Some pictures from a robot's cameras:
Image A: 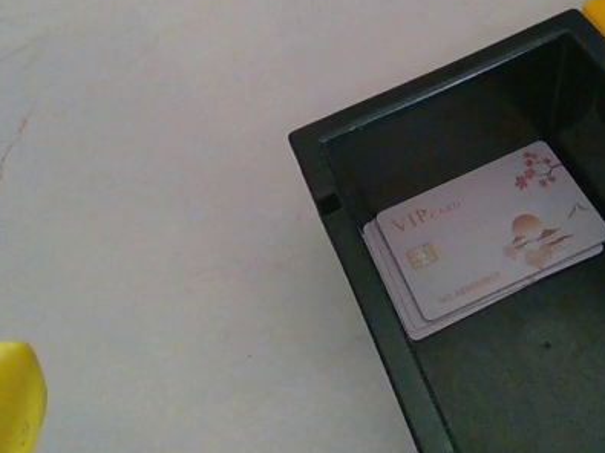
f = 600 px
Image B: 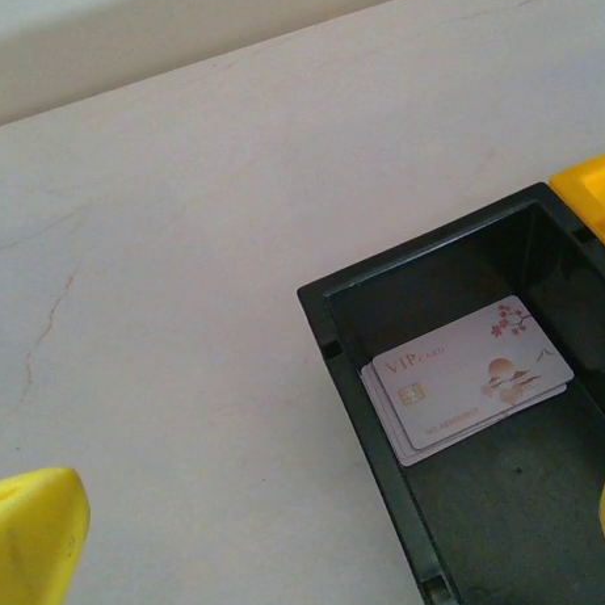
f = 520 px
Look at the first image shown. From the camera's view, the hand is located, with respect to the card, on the left.
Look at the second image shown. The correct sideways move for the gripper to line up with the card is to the right.
